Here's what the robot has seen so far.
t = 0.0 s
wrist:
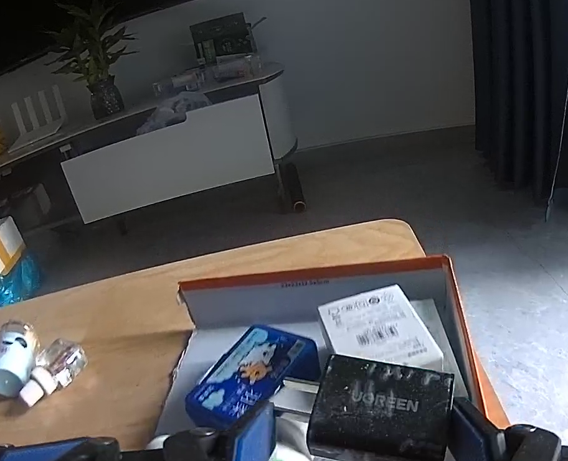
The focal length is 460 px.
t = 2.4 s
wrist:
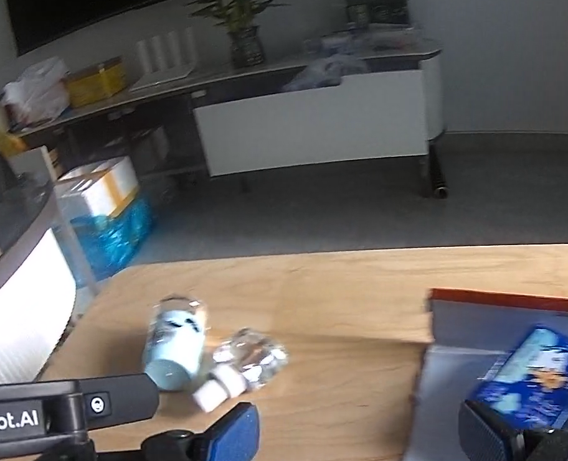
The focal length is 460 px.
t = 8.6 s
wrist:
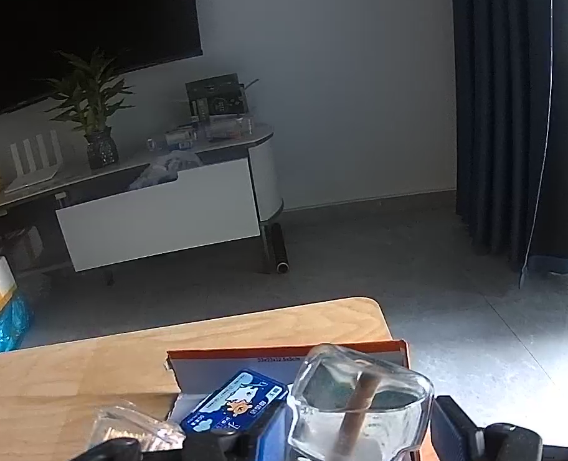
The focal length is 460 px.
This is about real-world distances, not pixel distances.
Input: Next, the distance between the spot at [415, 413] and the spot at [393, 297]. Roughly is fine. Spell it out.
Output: forty-six inches
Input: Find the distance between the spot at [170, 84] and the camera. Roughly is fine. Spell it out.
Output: sixty-two inches
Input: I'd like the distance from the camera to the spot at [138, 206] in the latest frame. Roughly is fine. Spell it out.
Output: fifty inches
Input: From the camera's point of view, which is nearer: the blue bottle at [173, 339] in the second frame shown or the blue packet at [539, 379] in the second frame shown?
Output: the blue packet
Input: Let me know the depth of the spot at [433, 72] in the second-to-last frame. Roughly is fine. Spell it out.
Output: forty-seven inches
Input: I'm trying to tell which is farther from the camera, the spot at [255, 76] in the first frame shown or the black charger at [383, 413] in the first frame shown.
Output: the spot at [255, 76] in the first frame shown
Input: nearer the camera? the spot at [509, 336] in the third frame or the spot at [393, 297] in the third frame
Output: the spot at [509, 336] in the third frame
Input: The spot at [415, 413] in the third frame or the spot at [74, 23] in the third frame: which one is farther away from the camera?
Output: the spot at [74, 23] in the third frame
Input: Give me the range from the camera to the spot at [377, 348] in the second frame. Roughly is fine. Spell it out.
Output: thirteen inches
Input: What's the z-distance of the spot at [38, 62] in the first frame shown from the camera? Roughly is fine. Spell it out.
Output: fifty-seven inches
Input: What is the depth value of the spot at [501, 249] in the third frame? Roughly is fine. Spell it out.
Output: fifty-two inches
